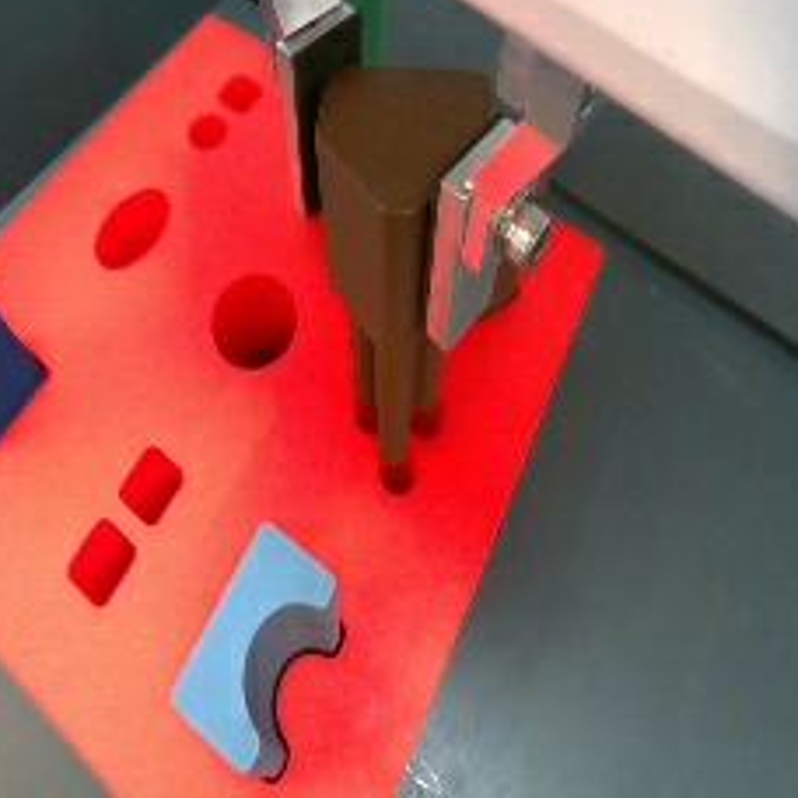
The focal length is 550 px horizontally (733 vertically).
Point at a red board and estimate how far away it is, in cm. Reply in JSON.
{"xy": [131, 348], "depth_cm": 21.9}
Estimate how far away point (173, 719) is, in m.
0.168
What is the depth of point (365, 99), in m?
0.127
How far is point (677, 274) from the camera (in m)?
0.298
